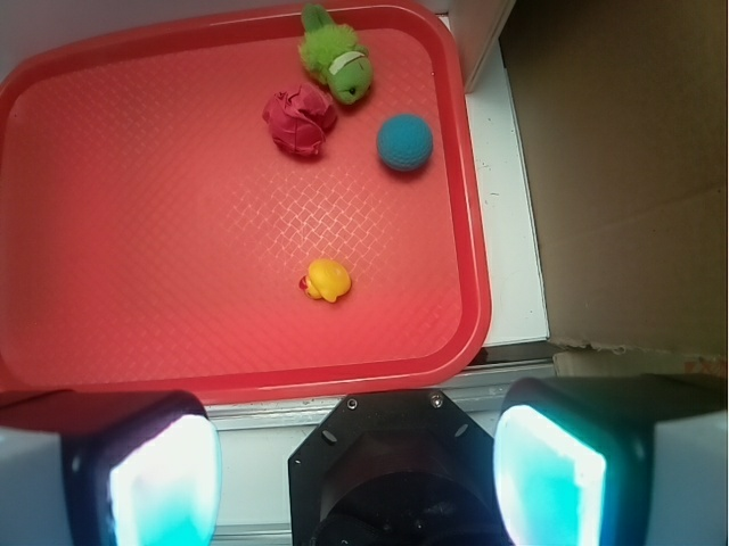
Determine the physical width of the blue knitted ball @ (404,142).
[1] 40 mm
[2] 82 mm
[1]
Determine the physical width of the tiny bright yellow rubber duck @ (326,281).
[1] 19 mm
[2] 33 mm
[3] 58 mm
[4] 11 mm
[2]
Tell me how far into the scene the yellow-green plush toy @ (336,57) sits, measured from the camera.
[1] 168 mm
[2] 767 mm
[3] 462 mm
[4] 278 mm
[4]
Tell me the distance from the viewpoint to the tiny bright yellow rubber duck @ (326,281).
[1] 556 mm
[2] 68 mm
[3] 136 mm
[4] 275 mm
[4]
